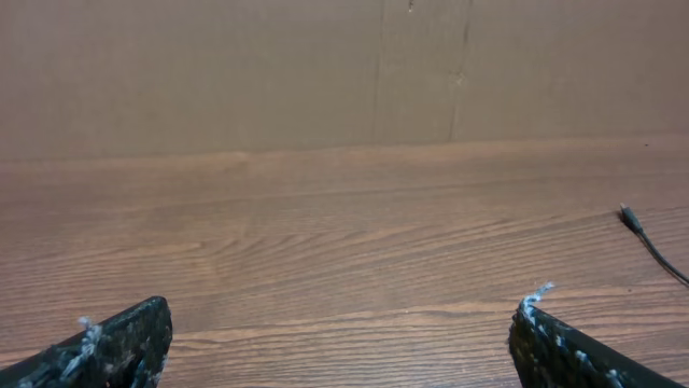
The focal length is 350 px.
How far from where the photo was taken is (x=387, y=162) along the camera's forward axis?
1.873 feet

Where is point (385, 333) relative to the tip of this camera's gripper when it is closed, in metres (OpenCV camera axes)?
(0.035, 0.080, 0.193)

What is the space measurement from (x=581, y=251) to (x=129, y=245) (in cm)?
49.7

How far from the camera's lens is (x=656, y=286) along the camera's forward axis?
1.097 ft

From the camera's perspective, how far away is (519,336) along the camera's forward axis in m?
0.092

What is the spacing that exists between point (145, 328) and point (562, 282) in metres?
0.368

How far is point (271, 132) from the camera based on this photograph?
1.962 ft

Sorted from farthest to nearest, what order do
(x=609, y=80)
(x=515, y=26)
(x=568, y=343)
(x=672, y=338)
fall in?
1. (x=609, y=80)
2. (x=515, y=26)
3. (x=672, y=338)
4. (x=568, y=343)

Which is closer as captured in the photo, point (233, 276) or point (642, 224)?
point (233, 276)

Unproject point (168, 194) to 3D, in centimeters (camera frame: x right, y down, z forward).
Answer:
(-24.4, -0.1, 48.0)

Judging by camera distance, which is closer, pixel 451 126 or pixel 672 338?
pixel 672 338

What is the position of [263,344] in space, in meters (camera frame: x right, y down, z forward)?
(-0.066, 0.119, 0.279)

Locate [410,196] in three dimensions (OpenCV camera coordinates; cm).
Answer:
(8.9, 0.2, 47.5)

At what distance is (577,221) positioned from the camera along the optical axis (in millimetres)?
426

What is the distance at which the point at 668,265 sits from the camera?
358 mm

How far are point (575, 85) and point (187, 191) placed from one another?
2.251ft

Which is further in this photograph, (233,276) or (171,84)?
(171,84)

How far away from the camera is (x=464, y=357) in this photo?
0.884 feet

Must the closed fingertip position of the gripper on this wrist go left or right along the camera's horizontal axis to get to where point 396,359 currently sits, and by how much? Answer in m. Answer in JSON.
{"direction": "right", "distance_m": 0.041}

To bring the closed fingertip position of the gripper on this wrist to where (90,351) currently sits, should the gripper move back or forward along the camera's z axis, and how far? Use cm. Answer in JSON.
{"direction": "back", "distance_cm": 3.0}

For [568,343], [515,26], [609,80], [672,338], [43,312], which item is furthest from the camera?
[609,80]

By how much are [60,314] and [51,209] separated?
0.214 m

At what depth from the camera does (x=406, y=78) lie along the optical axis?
58.5 cm

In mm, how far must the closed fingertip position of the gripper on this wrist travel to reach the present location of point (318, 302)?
231

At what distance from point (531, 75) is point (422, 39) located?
21.5 cm

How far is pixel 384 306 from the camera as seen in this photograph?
312mm

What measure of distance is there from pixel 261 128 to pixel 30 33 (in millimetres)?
338
